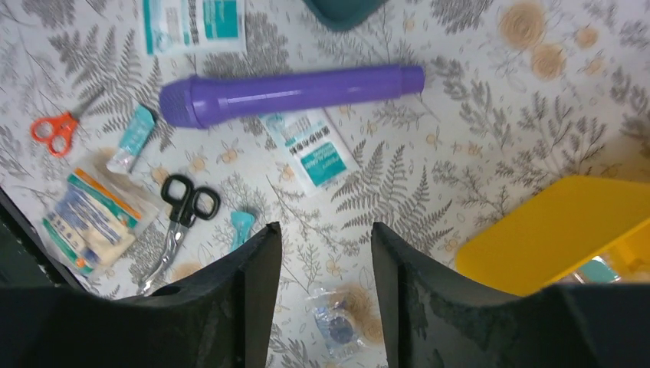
Prompt: How far away does the dark disc at pixel (333,323) sit from the point where this was shot? Tell me briefly.
Response: It's about 0.353 metres away.

Prompt: how far away is point (482,225) from the camera in this shot
Tell me briefly.
Response: Approximately 0.327 metres.

Prompt: How far does the camera sit from point (570,167)? Tell me briefly.
Response: Estimated at 0.312 metres.

